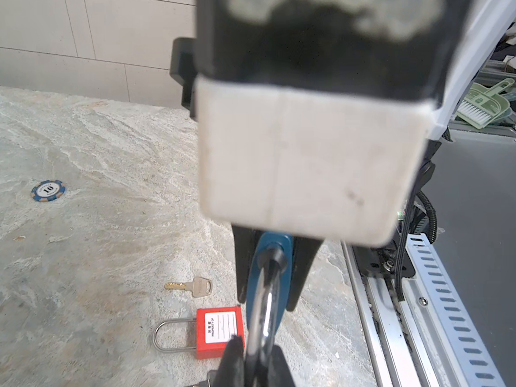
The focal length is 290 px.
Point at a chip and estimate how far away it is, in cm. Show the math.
Pixel: (48, 190)
Edge pixels: (31, 190), (64, 190)
Size in the image = 64 - 31 = 33 px
True size ~ 4.4 cm
Depth = focal length * true size / size in the image = 290 * 4.4 / 33 = 38.7 cm
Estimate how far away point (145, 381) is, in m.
0.266
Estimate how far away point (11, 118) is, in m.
0.526
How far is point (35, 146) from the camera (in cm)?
48.2
